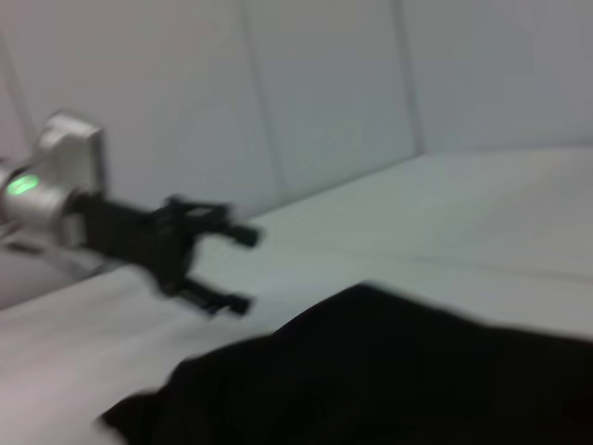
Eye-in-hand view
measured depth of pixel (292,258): 70.3 centimeters
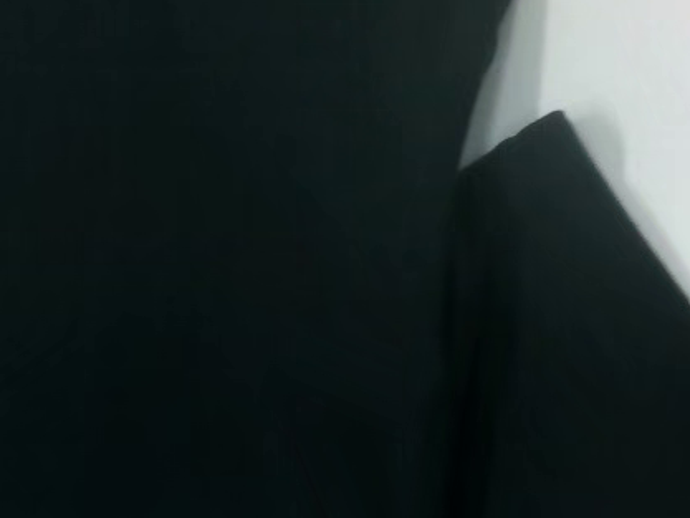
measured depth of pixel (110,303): 28.1 centimeters
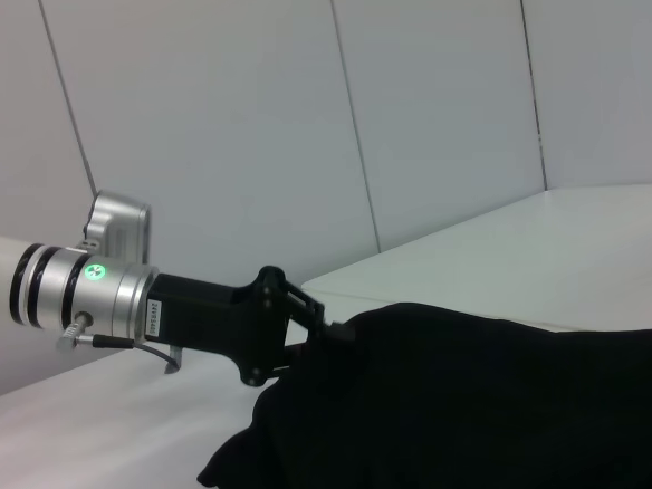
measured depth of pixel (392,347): 51.5 centimeters
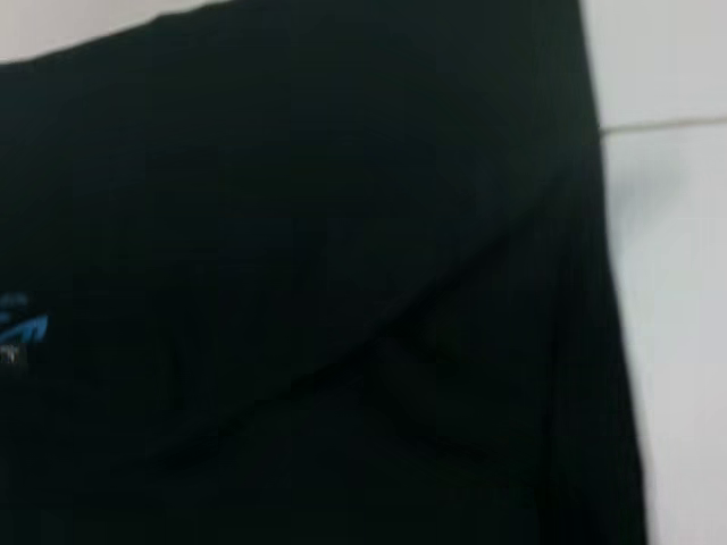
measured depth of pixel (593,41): 34.2 centimeters
